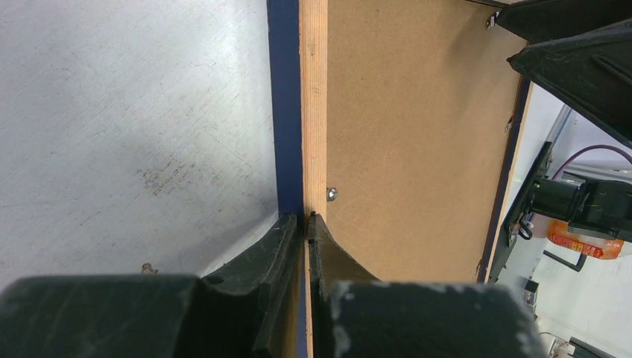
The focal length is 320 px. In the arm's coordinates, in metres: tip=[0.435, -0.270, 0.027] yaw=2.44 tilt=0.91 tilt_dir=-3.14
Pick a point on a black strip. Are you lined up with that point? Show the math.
Black strip: at (523, 89)
Going straight down, the gripper lands at: (284, 210)
Gap right in the image ≈ 0.317 m
Gap up in the image ≈ 0.045 m
Image right, in the arm's axes = (cos(yaw), sin(yaw)) = (cos(2.44), sin(2.44)) = (-0.764, 0.645)
Image up, in the arm's axes = (-sin(yaw), cos(yaw)) = (-0.645, -0.764)
Move = gap right × image right + gap up × image up = 0.317 × (-0.764, 0.645) + 0.045 × (-0.645, -0.764) = (-0.271, 0.170) m
New position = tip + move = (0.435, -0.270) + (-0.271, 0.170) = (0.164, -0.100) m
Distance to move = √((-0.271)² + 0.170²) = 0.320 m
Lined up (within 0.02 m)? 0.320 ≥ 0.02, so no
